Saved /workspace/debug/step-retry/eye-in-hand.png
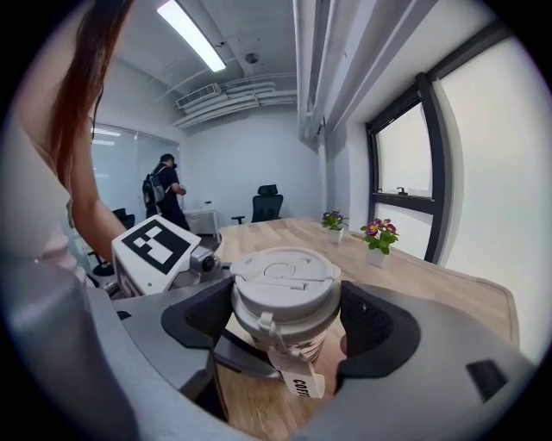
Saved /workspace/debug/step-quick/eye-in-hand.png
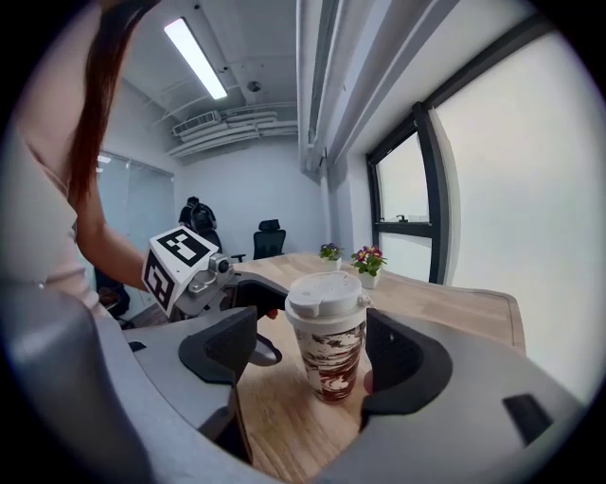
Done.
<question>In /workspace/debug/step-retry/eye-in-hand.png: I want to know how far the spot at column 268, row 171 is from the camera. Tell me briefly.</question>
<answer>2.58 metres from the camera.</answer>
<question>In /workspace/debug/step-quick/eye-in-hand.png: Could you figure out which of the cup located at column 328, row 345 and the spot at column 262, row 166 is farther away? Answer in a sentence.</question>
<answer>The spot at column 262, row 166 is further away.</answer>
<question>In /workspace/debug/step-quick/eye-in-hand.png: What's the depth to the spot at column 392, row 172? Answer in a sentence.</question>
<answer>It's 1.20 metres away.</answer>
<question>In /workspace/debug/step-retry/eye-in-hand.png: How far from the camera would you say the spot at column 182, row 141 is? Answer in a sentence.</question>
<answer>I'd estimate 2.50 metres.</answer>
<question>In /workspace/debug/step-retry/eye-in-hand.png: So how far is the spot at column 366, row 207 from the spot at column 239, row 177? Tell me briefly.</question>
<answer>2.42 metres</answer>
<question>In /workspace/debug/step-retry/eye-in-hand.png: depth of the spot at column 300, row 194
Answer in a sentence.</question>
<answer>The spot at column 300, row 194 sits about 2.61 metres away.</answer>
